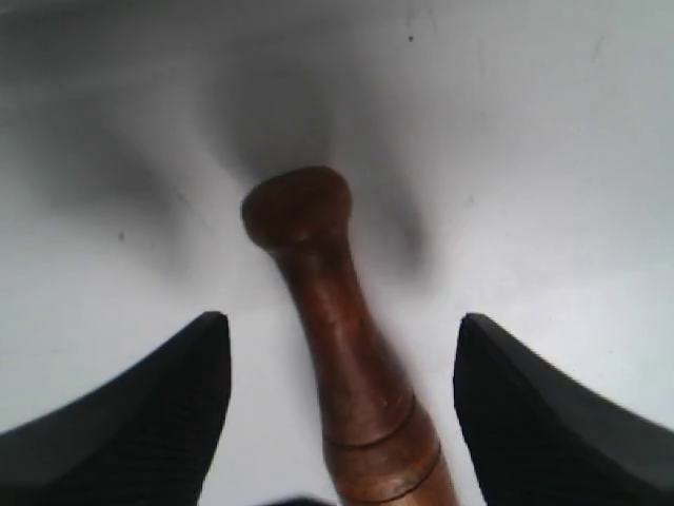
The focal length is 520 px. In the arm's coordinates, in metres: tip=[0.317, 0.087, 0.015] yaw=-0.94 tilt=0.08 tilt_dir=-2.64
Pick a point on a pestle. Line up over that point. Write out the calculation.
Pestle: at (343, 358)
Where the gripper would land: (342, 367)
Gap right in the image ~ 0.000 m
Gap up in the image ~ 0.002 m
Image right, in the arm's axes = (cos(yaw), sin(yaw)) = (cos(-0.94), sin(-0.94)) = (0.590, -0.808)
Image up, in the arm's axes = (-sin(yaw), cos(yaw)) = (0.808, 0.590)
Move = gap right * image right + gap up * image up = 0.000 * (0.590, -0.808) + 0.002 * (0.808, 0.590) = (0.002, 0.001) m
New position = tip + move = (0.317, 0.087) + (0.002, 0.001) = (0.319, 0.088) m
Length of the move = sqrt(0.002**2 + 0.001**2) = 0.002 m
Already lined up (within 0.02 m)? 0.002 < 0.02, so yes
